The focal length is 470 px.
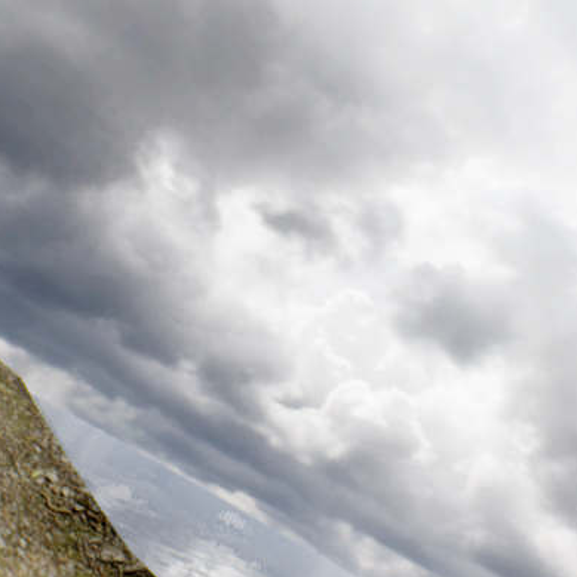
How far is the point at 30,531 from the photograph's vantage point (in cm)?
3647

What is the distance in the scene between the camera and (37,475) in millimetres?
41443

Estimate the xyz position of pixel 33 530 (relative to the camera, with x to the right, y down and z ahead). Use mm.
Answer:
(-17091, 15867, 36895)

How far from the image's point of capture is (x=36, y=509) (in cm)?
3868

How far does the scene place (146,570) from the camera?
1579 inches

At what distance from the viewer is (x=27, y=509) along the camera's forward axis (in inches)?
1487

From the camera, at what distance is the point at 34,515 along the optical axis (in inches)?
1505

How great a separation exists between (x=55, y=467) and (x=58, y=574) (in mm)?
9601

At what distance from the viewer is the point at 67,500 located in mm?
41702

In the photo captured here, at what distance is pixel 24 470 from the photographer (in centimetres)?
4037

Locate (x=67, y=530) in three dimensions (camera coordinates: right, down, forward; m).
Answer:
(-15.86, 17.07, 39.44)

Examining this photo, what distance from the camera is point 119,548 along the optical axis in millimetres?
40873

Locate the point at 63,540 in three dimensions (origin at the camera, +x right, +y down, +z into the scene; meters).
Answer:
(-15.76, 17.36, 38.55)
